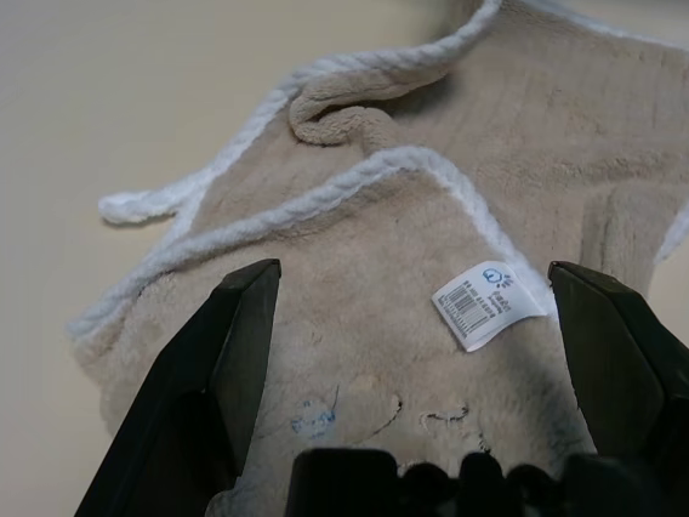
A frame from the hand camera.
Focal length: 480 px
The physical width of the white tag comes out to 28 mm.
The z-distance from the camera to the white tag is 158 mm.
